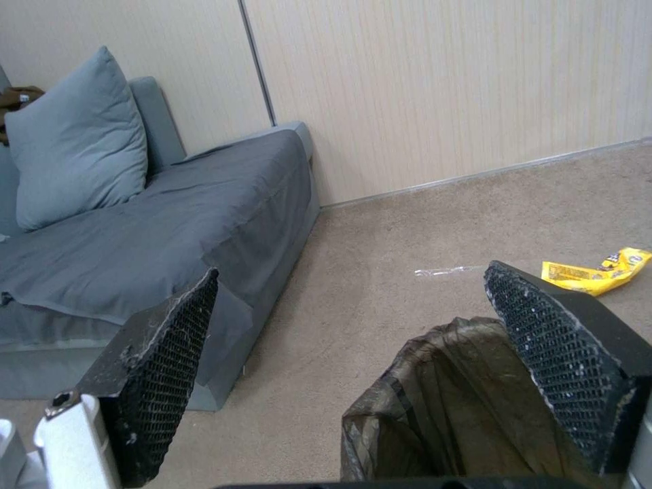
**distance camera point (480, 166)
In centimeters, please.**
112.6 cm

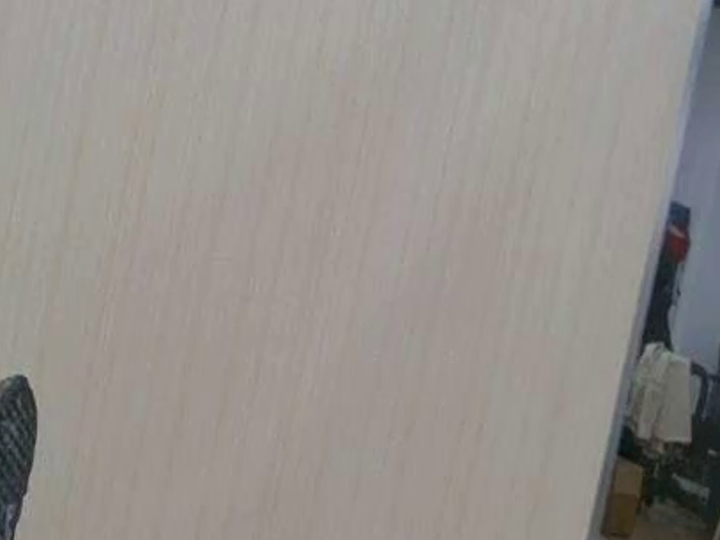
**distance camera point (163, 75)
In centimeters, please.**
71.0 cm

